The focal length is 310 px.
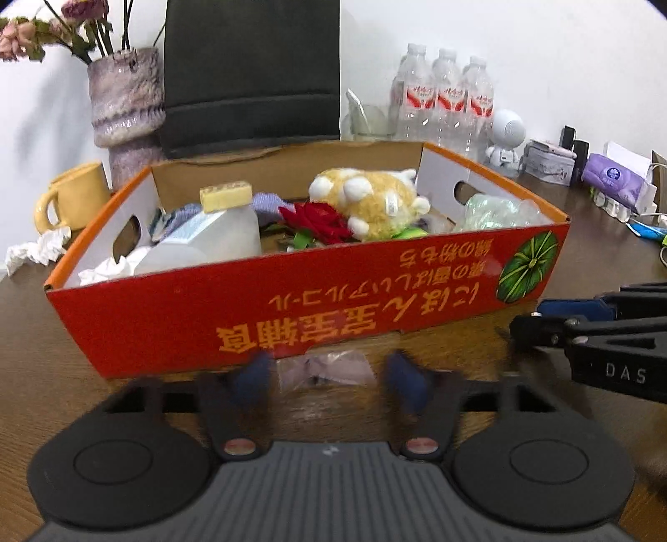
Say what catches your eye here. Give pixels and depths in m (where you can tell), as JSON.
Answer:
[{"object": "small clear plastic packet", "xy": [325, 369]}, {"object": "yellow mug", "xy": [71, 201], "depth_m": 0.303}, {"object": "red flower", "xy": [317, 221], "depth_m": 0.212}, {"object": "plastic jug", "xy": [209, 242], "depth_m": 0.153}, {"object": "red cardboard box", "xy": [291, 309], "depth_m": 0.144}]

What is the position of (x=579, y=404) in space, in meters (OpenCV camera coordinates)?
(0.151, 0.076, 0.133)

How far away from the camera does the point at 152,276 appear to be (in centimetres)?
11.2

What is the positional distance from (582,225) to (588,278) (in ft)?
0.578

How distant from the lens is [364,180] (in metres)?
0.214

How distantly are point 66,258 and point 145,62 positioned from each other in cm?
38.6

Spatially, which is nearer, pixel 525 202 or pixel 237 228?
pixel 237 228

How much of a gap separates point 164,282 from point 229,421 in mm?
73

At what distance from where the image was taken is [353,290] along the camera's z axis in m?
0.148

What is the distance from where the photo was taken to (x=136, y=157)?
1.278ft

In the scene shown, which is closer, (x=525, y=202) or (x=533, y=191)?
(x=525, y=202)

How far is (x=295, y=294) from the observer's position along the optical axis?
0.139 meters

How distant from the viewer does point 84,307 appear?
0.361 feet

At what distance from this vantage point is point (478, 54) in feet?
1.437

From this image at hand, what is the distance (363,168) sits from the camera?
1.130ft

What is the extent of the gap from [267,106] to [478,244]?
0.358 metres

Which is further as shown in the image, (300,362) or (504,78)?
(504,78)

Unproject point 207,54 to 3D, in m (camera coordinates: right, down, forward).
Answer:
(-0.172, -0.310, 0.321)
